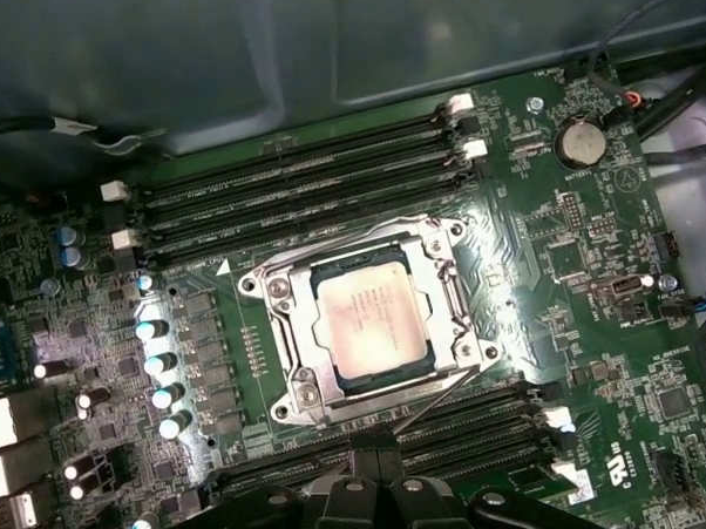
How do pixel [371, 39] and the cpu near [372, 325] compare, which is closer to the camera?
Pixel [371, 39] is nearer the lens.
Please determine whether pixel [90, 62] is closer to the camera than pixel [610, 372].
yes
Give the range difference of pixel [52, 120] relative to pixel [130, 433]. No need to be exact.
Looks like -38 millimeters.
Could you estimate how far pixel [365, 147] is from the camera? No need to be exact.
Depth: 208 millimeters.
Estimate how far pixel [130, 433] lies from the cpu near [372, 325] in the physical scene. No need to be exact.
roughly 111 millimeters
